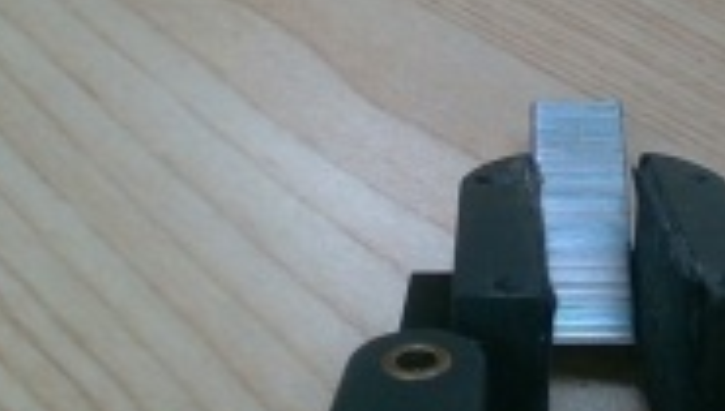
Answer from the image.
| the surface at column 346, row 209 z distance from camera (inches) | 4.9 |
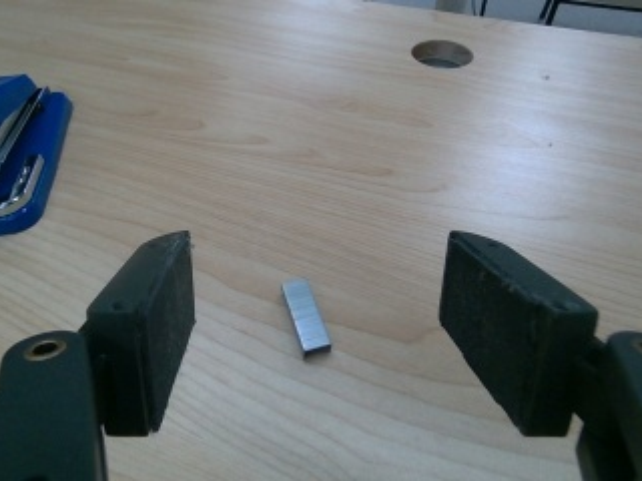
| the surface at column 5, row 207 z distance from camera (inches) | 8.9 |
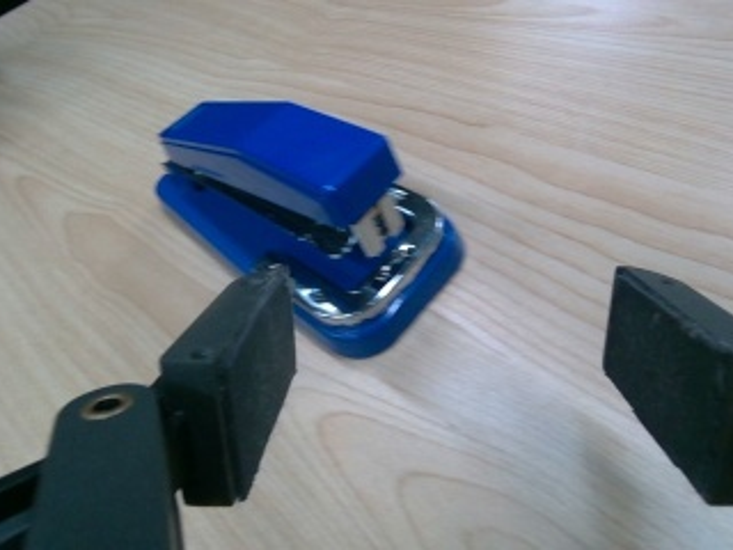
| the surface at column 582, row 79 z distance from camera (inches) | 7.9 |
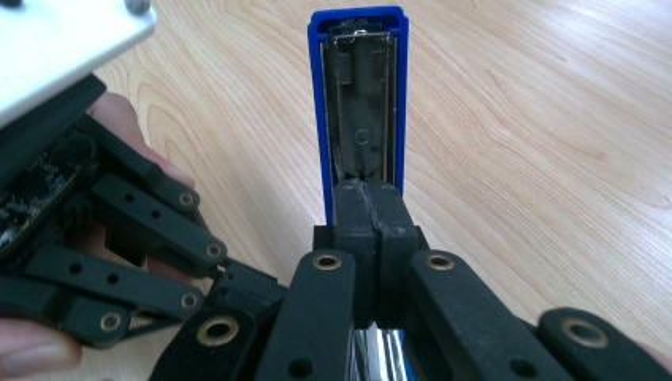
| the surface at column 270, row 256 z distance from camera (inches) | 7.2 |
